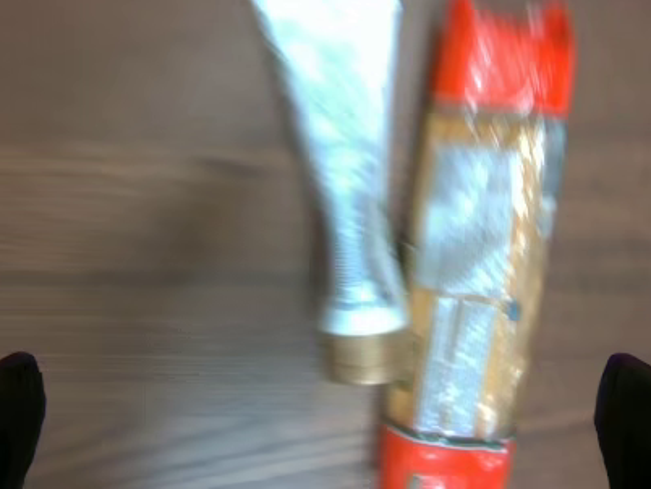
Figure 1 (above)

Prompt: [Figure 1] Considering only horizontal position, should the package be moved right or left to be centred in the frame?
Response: left

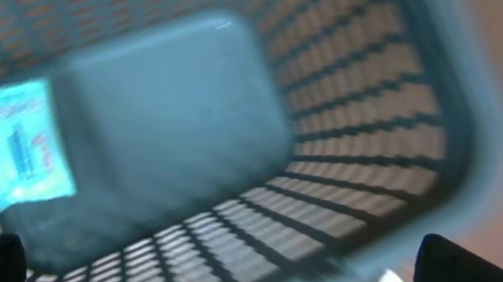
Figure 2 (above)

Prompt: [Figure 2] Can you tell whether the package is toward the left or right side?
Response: left

